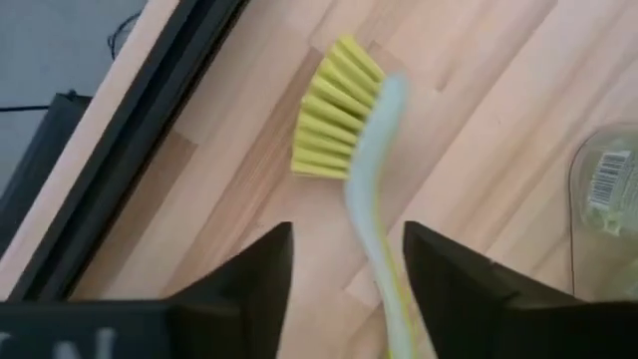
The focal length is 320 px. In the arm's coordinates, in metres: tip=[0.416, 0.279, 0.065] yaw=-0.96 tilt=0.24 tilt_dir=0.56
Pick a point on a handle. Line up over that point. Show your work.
Handle: at (374, 229)
Where the gripper would land: (338, 202)
Error right in the image ≈ 0.019 m
Error up in the image ≈ -0.016 m
Image right, in the arm's axes = (cos(yaw), sin(yaw)) = (cos(-0.96), sin(-0.96)) = (0.574, -0.819)
Image up, in the arm's axes = (-sin(yaw), cos(yaw)) = (0.819, 0.574)
Move = error right × image right + error up × image up = 0.019 × (0.574, -0.819) + (-0.016) × (0.819, 0.574) = (-0.002, -0.025) m
Target = tip + move = (0.416, 0.279) + (-0.002, -0.025) = (0.414, 0.254) m
Length of the move = √((-0.002)² + (-0.025)²) = 0.025 m
Lined up already (within 0.02 m)? 0.025 ≥ 0.02, so no
